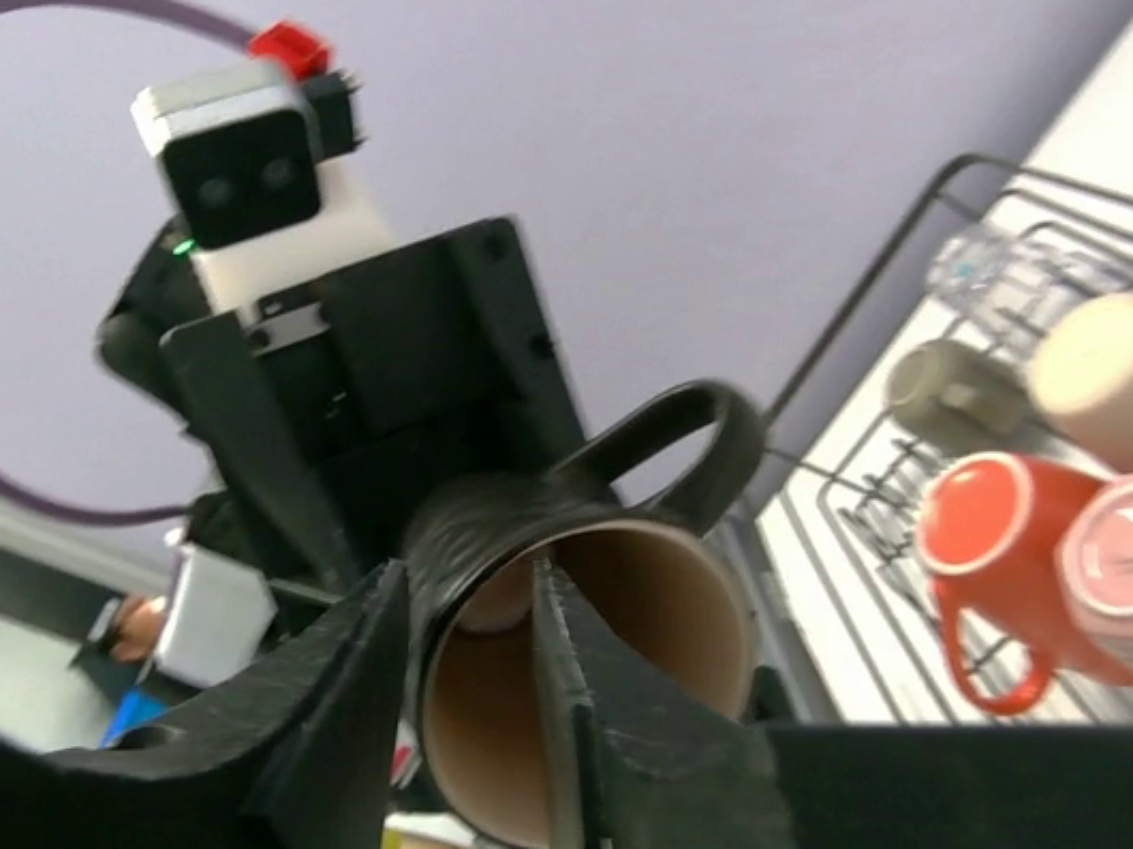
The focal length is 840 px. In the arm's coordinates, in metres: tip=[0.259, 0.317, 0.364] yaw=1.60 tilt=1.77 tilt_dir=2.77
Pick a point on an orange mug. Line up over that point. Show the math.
Orange mug: at (997, 514)
Going straight down, the gripper lands at: (467, 580)
Error right in the picture ≈ 0.025 m
Error up in the picture ≈ 0.178 m
Picture right, in the arm's axes = (cos(yaw), sin(yaw)) = (cos(1.60), sin(1.60)) = (-0.029, 1.000)
Picture up, in the arm's axes = (-sin(yaw), cos(yaw)) = (-1.000, -0.029)
Move = error right * picture right + error up * picture up = 0.025 * (-0.029, 1.000) + 0.178 * (-1.000, -0.029) = (-0.179, 0.020) m
New position = tip + move = (0.259, 0.317) + (-0.179, 0.020) = (0.080, 0.337) m
Distance to move = sqrt((-0.179)^2 + 0.020^2) = 0.180 m
Lined up before the move (within 0.02 m)? 0.180 >= 0.02, so no
